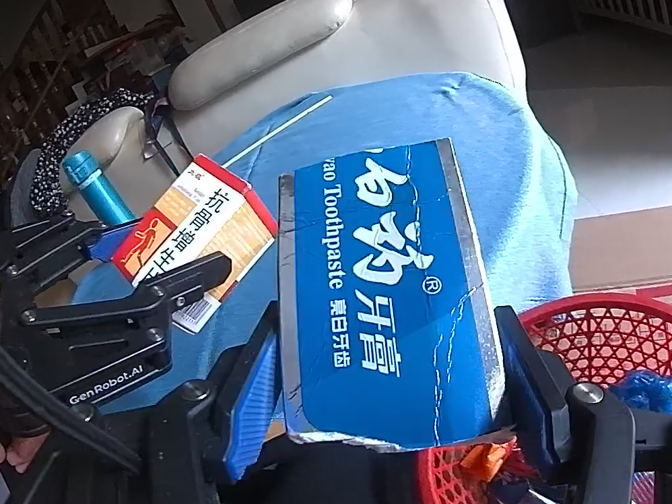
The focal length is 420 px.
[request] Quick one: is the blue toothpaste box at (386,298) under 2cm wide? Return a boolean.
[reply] False
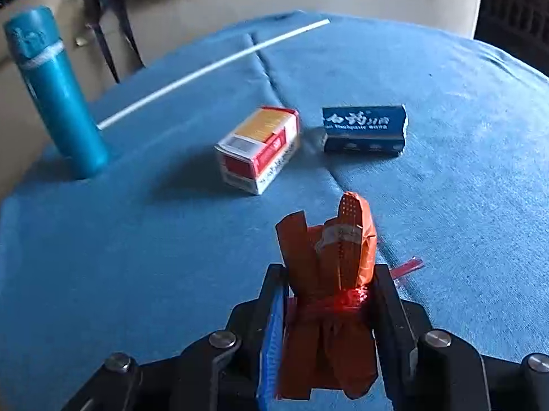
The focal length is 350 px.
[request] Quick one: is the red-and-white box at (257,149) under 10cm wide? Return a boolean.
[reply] True
